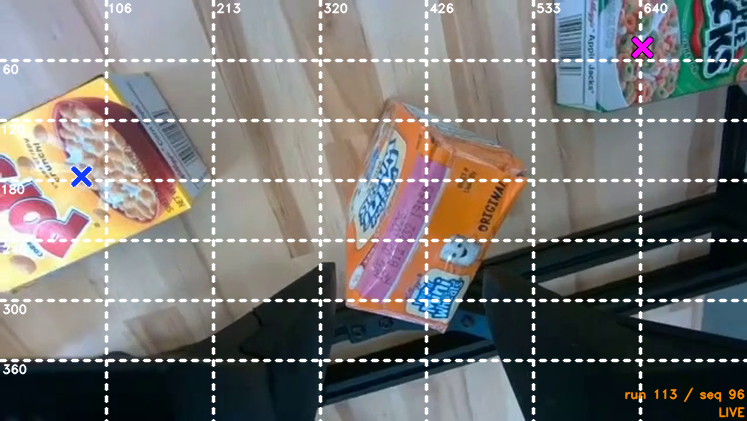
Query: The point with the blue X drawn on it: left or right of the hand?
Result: left
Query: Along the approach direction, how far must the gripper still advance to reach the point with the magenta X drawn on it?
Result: 11.7 centimeters
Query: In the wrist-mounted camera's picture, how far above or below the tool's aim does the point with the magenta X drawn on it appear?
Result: 7.1 centimeters up
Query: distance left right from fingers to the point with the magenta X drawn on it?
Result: 12.8 centimeters to the right
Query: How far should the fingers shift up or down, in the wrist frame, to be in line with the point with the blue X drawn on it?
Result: 1.0 centimeters up
